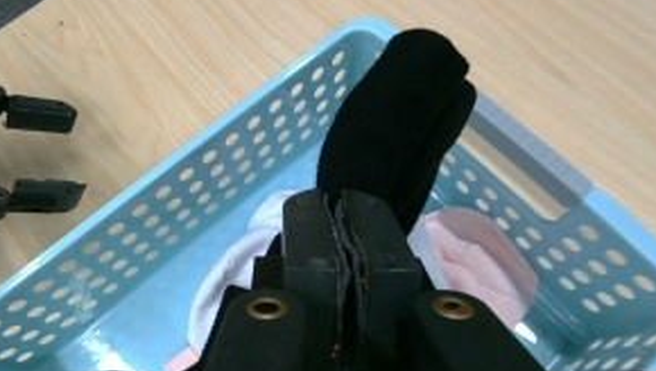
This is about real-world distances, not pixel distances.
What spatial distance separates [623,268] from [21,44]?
1.418 ft

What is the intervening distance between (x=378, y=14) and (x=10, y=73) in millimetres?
289

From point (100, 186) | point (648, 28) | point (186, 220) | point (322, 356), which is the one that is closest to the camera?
point (322, 356)

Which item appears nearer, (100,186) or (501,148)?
(501,148)

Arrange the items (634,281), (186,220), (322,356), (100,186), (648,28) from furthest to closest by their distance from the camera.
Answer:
1. (648,28)
2. (100,186)
3. (186,220)
4. (634,281)
5. (322,356)

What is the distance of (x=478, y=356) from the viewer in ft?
0.203

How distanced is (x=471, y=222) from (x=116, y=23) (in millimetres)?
306

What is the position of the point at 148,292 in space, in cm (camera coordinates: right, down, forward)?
(-11.0, 6.6, 29.2)

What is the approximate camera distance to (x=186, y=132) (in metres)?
0.341

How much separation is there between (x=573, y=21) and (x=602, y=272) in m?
0.204

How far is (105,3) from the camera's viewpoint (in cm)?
38.9

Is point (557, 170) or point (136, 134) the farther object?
point (136, 134)

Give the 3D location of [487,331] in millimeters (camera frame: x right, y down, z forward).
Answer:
(21, 20, 67)

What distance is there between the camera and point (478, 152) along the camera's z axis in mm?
260

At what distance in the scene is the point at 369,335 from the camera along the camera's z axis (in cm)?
7.9

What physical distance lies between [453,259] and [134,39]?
0.935ft

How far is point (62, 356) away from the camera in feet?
0.914

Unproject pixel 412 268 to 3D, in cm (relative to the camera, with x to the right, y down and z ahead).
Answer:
(1.3, 1.3, 7.8)

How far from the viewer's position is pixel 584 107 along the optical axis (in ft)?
1.102

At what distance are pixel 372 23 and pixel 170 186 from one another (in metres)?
0.137

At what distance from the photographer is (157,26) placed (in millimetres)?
378

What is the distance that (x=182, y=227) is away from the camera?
0.927 ft
